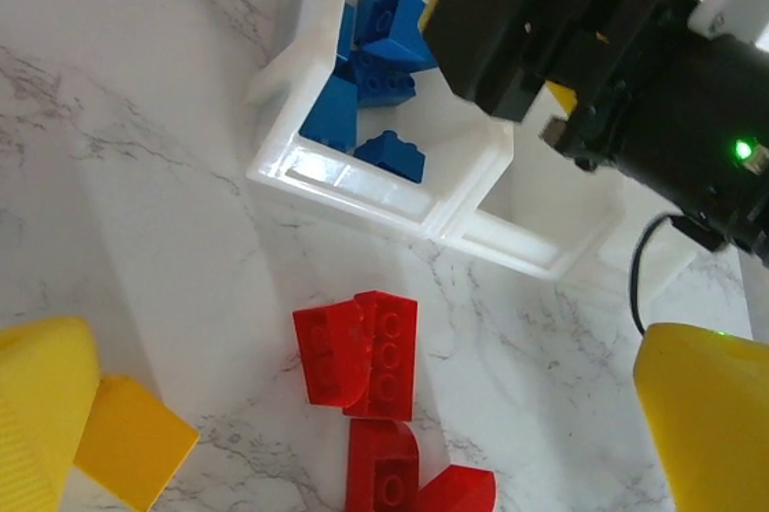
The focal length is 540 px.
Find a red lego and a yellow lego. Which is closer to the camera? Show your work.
Red lego: pixel (382, 460), depth ≈ 26.3 cm
Yellow lego: pixel (135, 444), depth ≈ 19.2 cm
Comparison: 19.2 < 26.3
Answer: yellow lego
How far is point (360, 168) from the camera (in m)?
0.275
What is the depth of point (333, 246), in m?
0.307
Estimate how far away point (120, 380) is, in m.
0.197
